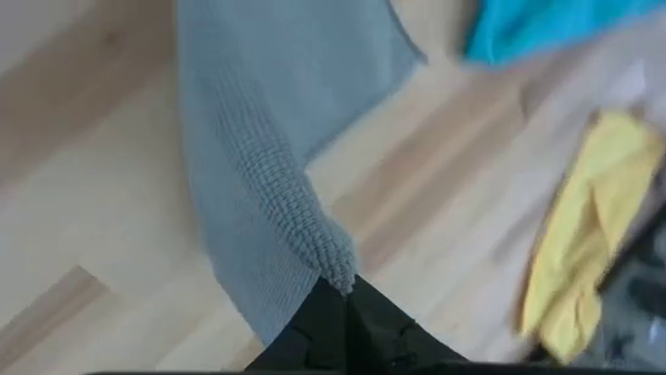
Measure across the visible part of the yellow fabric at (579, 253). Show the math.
Real span: about 28.9 cm
Edge pixels: (544, 344), (632, 116)
Span in pixels = sqrt((632 - 544)^2 + (344 - 116)^2) = 244 px
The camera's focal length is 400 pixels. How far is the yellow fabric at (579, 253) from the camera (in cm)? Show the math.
Depth = focal length * real span / span in pixels = 400 * 28.9 / 244 = 47.4 cm
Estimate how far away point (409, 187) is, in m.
0.320
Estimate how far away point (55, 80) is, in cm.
18.5
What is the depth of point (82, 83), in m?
0.191
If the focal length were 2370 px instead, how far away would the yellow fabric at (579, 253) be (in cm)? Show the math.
Depth = focal length * real span / span in pixels = 2370 * 28.9 / 244 = 280.7 cm
